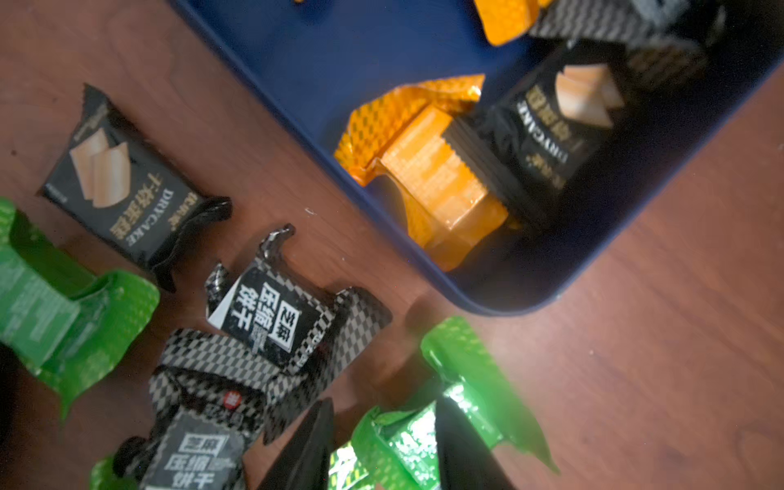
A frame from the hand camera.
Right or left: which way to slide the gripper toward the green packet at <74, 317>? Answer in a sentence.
To line up with the green packet at <74, 317>, the gripper must shift left.
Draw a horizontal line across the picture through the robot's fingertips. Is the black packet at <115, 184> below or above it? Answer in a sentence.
In the picture, the black packet at <115, 184> is above the robot's fingertips.
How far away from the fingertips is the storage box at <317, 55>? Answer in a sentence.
Measured at the fingertips, my distance to the storage box is 0.149 meters.
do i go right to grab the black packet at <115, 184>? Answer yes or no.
no
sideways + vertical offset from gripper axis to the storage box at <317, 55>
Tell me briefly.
It's 0.034 meters left and 0.107 meters up.
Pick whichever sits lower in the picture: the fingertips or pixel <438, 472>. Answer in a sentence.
Pixel <438, 472> is lower in the picture.
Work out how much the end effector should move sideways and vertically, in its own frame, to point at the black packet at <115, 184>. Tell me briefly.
It's 0.123 meters left and 0.057 meters up.
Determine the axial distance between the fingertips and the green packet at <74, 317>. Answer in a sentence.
The gripper's remaining advance to be level with the green packet at <74, 317> is 0.032 meters.
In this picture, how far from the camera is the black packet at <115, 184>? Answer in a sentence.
From the lens, the black packet at <115, 184> is about 0.124 meters away.
